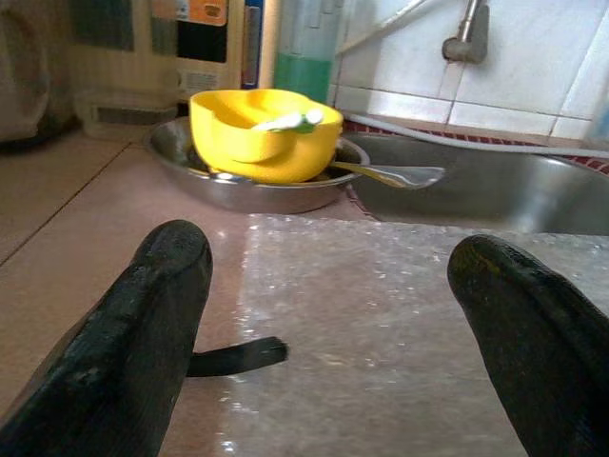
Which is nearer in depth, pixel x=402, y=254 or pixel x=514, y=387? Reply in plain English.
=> Pretty sure it's pixel x=514, y=387.
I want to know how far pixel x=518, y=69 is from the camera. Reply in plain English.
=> I'd say 601 mm.
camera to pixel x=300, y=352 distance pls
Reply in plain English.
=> It's roughly 142 mm from the lens.
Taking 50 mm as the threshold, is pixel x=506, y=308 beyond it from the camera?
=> yes
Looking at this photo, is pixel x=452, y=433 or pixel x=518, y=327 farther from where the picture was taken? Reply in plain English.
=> Pixel x=452, y=433 sits farther back.
